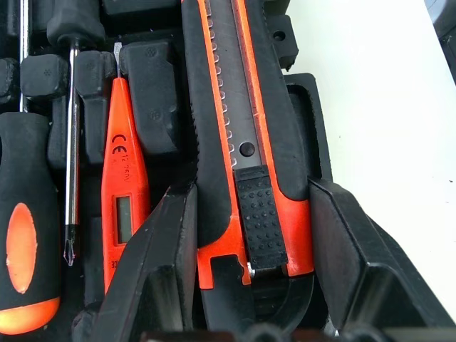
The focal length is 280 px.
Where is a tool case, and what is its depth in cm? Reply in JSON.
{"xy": [255, 251], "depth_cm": 9.2}
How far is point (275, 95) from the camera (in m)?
0.100
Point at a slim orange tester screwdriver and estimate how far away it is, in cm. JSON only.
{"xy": [125, 201], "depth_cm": 10.3}
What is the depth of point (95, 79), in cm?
11.6
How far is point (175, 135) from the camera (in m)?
0.112
